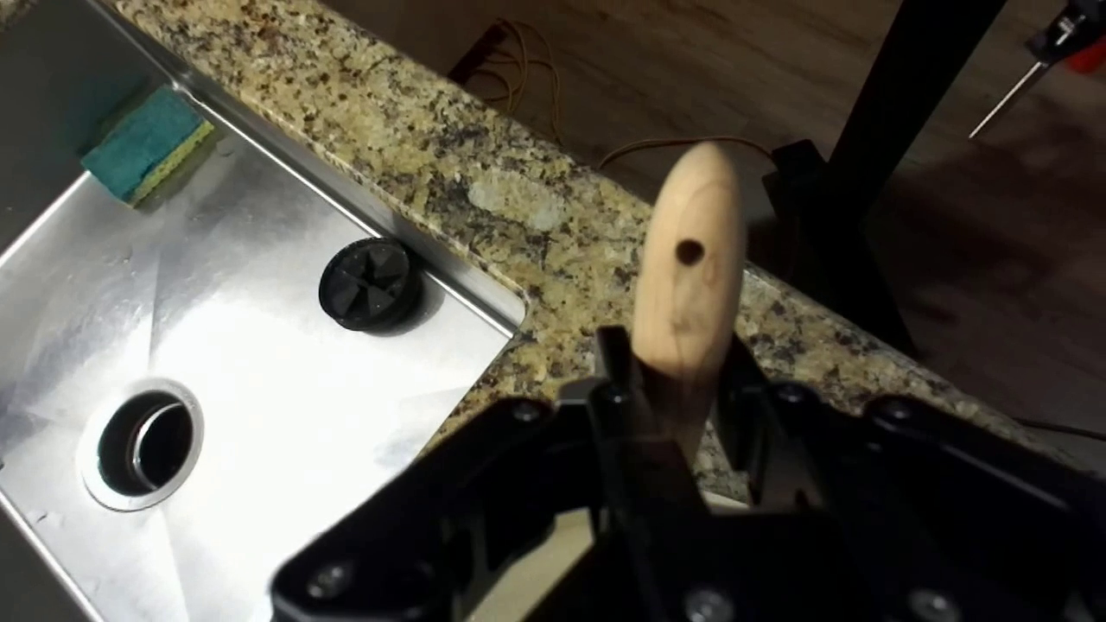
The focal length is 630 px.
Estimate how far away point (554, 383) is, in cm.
34.6
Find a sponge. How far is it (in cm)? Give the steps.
Location: (159, 132)
Endpoints: (105, 186), (187, 104)
Size in pixels = √((187 − 105)² + (186 − 104)²) = 116 px
Actual size ≈ 10.9 cm
Distance = focal length × actual size ÷ size in pixels = 630 × 10.9 ÷ 116 = 59.2 cm
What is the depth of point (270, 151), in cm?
60.8
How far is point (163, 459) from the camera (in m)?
0.548
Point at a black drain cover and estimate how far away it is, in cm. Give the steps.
Location: (370, 282)
Endpoints: (329, 314), (410, 257)
Size in pixels = √((410 − 329)² + (314 − 257)²) = 99 px
Actual size ≈ 8.2 cm
Distance = focal length × actual size ÷ size in pixels = 630 × 8.2 ÷ 99 = 52.2 cm
